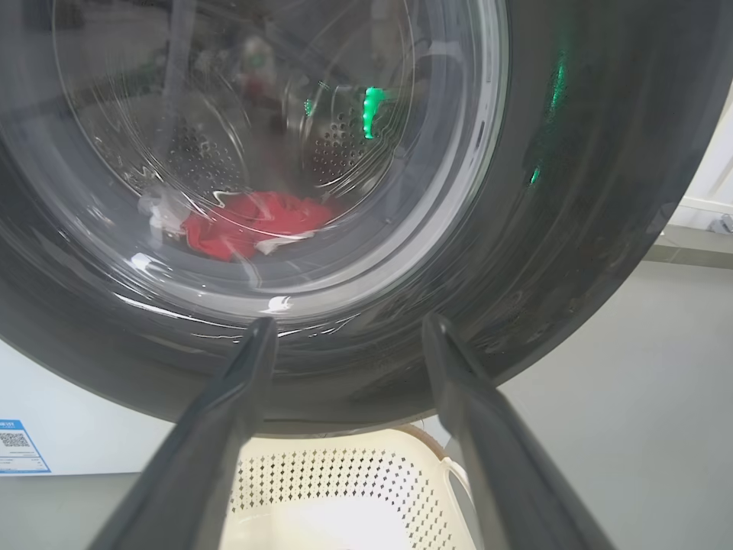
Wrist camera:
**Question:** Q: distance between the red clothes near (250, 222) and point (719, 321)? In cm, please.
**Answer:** 149.4 cm

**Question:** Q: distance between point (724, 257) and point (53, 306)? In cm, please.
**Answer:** 212.6 cm

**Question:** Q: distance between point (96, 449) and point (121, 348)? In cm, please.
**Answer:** 21.6 cm

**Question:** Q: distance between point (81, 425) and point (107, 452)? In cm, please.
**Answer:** 5.6 cm

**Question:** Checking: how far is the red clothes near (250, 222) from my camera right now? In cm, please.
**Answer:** The camera is 35.4 cm from the red clothes near (250, 222).

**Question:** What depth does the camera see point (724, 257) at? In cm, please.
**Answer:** That's 153.0 cm.

